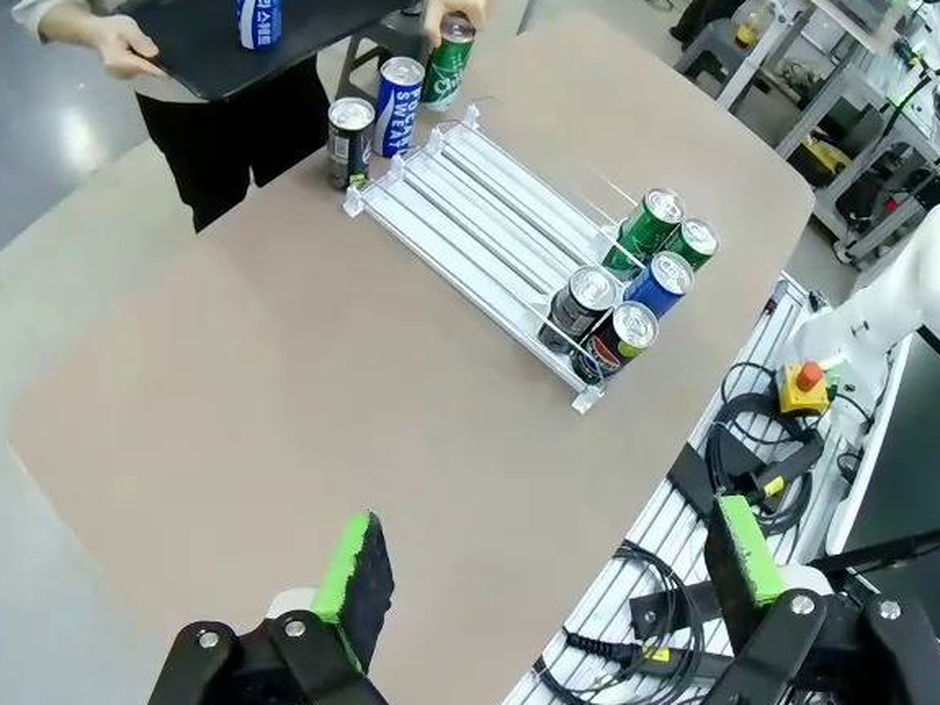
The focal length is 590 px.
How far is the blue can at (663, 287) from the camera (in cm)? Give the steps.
Physical size: about 4.9 cm
Endpoints: (644, 270), (679, 300)
Size in pixels = sqrt((679 - 644)^2 + (300 - 270)^2) = 46 px
Distance from the camera = focal length * physical size / size in pixels = 590 * 4.9 / 46 = 62.8 cm
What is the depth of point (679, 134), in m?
0.935
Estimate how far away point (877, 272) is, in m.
2.105
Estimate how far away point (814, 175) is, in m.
2.334
